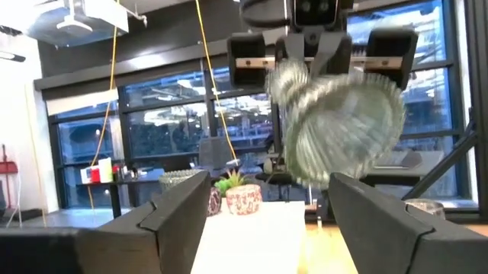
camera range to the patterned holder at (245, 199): 41.0 centimetres
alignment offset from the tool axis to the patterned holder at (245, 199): left 1.3 centimetres / down 17.7 centimetres
